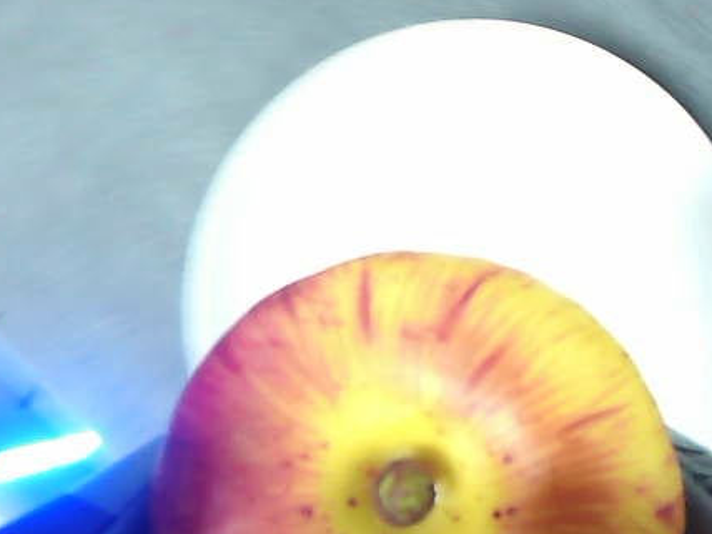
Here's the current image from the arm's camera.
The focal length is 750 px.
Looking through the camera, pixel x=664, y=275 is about 27.1cm away.
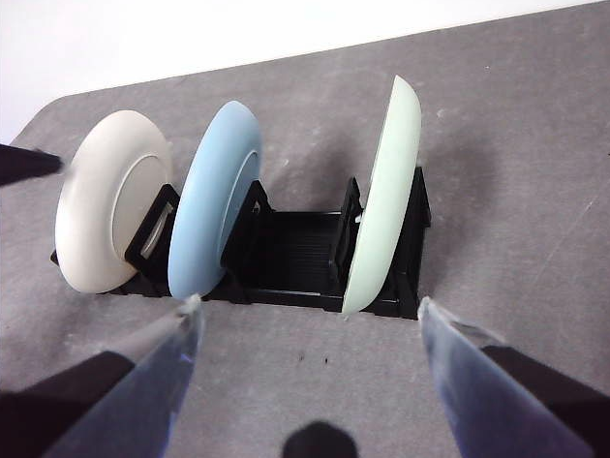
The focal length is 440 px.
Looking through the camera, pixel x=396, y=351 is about 38.6cm away.
